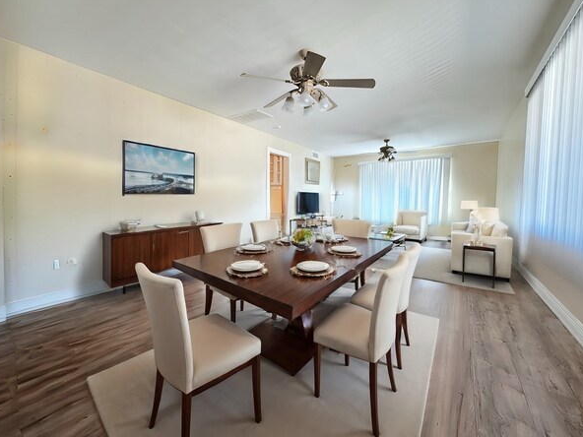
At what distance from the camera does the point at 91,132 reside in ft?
9.43

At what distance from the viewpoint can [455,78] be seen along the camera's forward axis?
3.06 metres

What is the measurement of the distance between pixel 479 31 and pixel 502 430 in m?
3.07

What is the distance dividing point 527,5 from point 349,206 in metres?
6.93

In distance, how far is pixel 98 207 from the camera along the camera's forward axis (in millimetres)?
2976

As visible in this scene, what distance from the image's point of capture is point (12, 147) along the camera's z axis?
238cm

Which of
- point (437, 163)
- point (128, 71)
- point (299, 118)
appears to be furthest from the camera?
point (437, 163)

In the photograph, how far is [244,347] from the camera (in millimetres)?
1285

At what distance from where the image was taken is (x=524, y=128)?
154 inches

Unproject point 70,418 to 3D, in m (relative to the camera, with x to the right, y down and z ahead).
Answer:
(-1.26, 1.14, 1.35)

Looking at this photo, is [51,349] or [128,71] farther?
[128,71]

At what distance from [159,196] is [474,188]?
25.5 ft

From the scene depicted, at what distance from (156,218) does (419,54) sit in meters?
3.94

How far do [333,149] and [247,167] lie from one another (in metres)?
3.37

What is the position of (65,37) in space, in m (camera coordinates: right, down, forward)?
(-2.19, -1.75, 2.27)

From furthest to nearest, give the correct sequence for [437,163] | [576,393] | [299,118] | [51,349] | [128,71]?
1. [437,163]
2. [299,118]
3. [128,71]
4. [51,349]
5. [576,393]

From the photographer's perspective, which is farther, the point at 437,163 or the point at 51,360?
the point at 437,163

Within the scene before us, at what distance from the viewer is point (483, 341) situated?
212 centimetres

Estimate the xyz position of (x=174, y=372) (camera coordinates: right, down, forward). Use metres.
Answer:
(-0.56, 0.74, 1.14)

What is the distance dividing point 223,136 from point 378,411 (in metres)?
4.47

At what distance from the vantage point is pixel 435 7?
6.35 feet

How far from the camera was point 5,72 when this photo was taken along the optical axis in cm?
231

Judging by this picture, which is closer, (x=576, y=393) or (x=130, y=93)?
(x=576, y=393)
